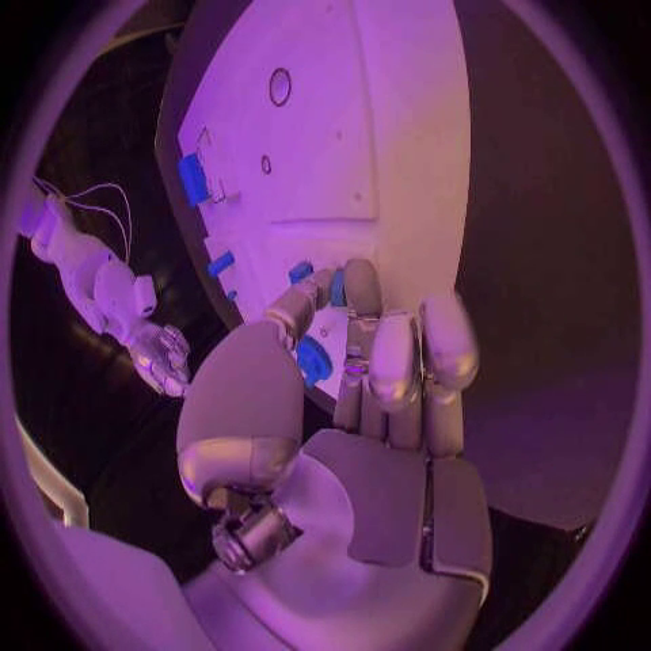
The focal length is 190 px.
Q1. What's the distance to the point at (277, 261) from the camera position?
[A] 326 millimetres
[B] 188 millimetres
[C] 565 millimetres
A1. [B] 188 millimetres

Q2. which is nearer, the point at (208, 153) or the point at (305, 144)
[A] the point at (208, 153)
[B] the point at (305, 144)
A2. [B] the point at (305, 144)

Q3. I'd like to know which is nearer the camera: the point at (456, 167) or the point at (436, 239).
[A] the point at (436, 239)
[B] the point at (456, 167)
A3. [B] the point at (456, 167)

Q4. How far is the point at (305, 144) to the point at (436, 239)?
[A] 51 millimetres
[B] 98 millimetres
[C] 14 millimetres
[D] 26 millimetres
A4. [B] 98 millimetres

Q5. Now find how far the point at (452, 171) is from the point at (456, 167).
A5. 3 millimetres.

